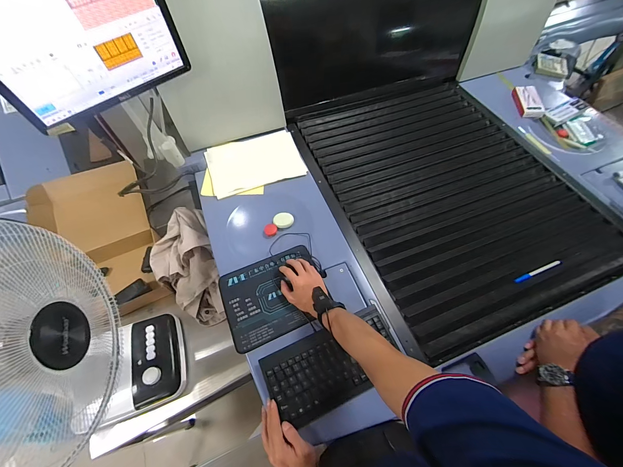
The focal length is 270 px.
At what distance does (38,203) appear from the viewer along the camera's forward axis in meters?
1.001

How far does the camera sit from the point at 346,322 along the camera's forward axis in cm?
48.0

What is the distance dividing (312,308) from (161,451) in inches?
46.44

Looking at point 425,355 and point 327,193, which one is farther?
point 327,193

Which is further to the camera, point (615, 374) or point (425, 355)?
point (425, 355)

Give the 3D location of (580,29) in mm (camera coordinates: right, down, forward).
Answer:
(1617, -1224, 1593)

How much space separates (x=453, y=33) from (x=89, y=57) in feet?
4.205

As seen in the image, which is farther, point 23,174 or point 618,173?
point 23,174

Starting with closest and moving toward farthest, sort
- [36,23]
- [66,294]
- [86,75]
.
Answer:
[36,23], [86,75], [66,294]

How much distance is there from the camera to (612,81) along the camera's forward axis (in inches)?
64.04

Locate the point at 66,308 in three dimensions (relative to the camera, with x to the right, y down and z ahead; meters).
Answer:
(-0.490, 0.150, 0.531)

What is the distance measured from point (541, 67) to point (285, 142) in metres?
1.458

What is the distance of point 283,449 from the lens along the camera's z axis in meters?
0.500

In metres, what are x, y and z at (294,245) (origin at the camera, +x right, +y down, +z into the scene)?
(-0.050, 0.034, 0.768)

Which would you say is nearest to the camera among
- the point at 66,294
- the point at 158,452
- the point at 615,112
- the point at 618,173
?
the point at 66,294

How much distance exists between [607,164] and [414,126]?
597 mm

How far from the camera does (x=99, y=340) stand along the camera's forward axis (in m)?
0.708

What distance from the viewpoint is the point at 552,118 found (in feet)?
3.249

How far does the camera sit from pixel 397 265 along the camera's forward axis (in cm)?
71.6

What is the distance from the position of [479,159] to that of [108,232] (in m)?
1.560

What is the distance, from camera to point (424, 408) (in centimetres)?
28.8

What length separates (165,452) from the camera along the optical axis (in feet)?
3.844

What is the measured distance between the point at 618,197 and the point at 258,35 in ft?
3.952
